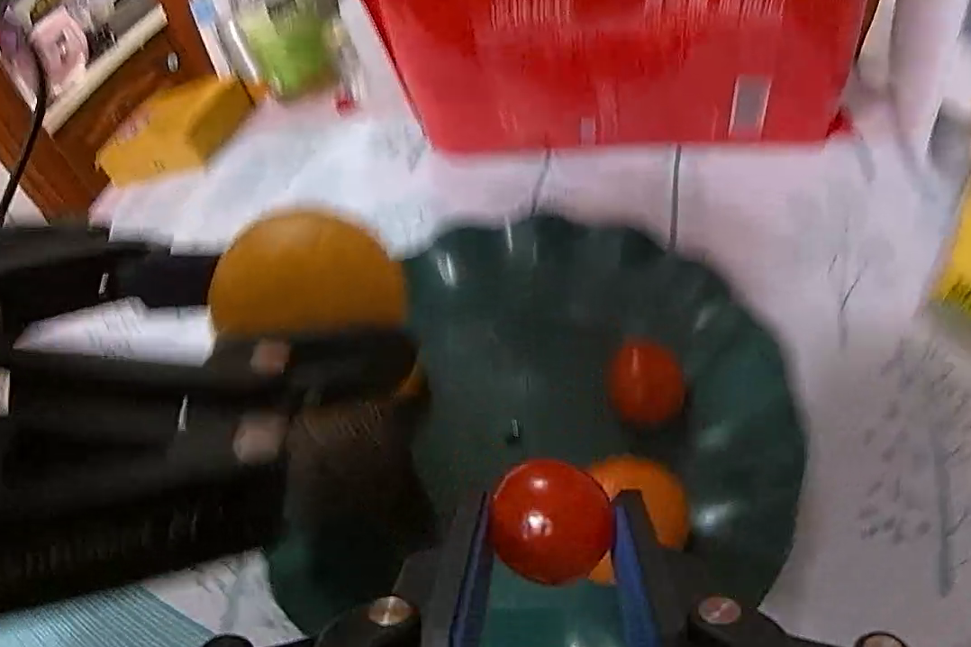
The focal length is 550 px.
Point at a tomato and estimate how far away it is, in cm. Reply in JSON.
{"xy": [550, 521], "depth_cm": 10.3}
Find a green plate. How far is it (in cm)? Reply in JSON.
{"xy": [521, 314], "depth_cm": 27.0}
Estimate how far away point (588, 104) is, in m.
0.298
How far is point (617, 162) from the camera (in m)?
0.331
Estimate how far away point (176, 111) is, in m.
0.425
